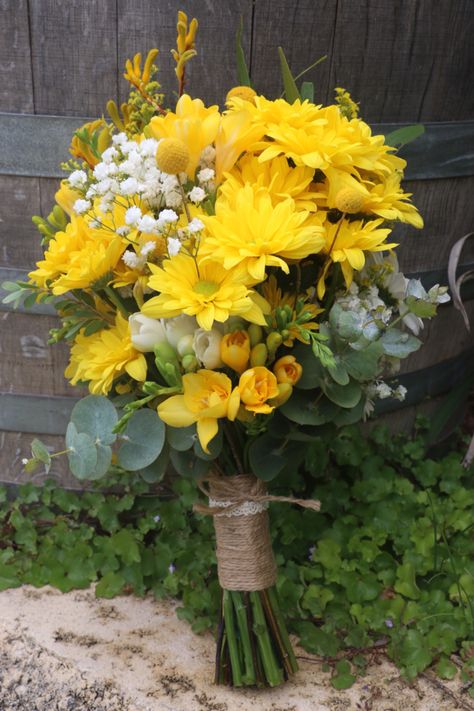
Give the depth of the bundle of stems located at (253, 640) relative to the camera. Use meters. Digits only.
1.048
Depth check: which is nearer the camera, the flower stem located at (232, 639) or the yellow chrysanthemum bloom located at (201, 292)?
yellow chrysanthemum bloom
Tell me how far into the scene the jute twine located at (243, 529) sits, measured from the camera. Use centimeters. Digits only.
103.8
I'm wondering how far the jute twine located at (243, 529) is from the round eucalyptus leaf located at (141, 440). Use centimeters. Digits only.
16.4
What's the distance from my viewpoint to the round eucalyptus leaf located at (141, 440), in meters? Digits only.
0.926
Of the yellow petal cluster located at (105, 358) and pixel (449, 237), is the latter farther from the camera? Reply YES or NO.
YES
